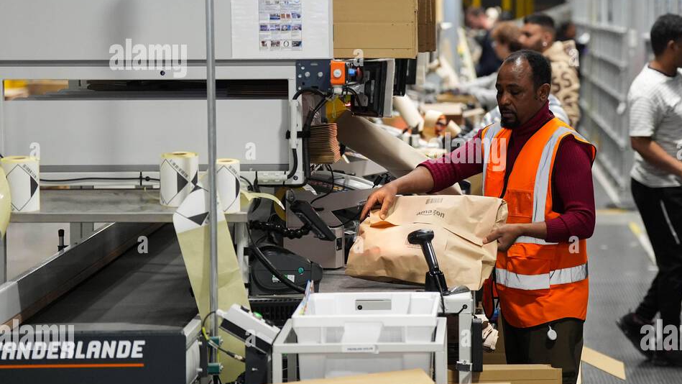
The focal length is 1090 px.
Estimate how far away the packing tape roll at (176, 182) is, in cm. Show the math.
Edges: (177, 151), (177, 207)
Physical size ~ 15.9 cm
Apparent size = 207 - 151 = 56 px
Distance = focal length * physical size / apparent size = 1090 * 15.9 / 56 = 309.5 cm
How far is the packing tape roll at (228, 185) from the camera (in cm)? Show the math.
Edges: (228, 158), (228, 213)
Physical size ~ 15.5 cm
Apparent size = 213 - 158 = 55 px
Distance = focal length * physical size / apparent size = 1090 * 15.5 / 55 = 307.2 cm
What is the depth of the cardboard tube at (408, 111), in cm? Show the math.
Edges: (397, 95), (421, 131)
Physical size ~ 26.8 cm
Apparent size = sqrt((421 - 397)**2 + (131 - 95)**2) = 43 px
Distance = focal length * physical size / apparent size = 1090 * 26.8 / 43 = 679.3 cm
